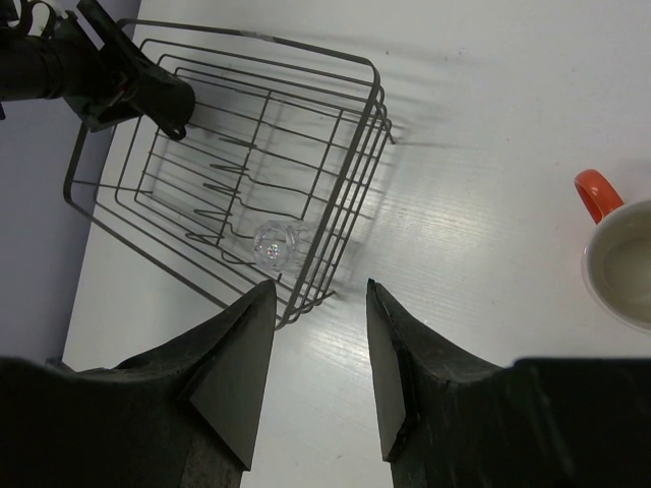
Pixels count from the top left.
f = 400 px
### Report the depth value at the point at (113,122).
around 49.8 cm

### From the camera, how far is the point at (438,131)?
around 40.5 cm

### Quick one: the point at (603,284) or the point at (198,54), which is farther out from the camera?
the point at (198,54)

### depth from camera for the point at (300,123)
around 49.0 cm

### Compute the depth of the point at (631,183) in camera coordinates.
around 32.2 cm

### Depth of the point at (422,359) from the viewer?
around 7.7 cm

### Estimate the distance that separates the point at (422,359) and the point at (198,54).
around 63.7 cm

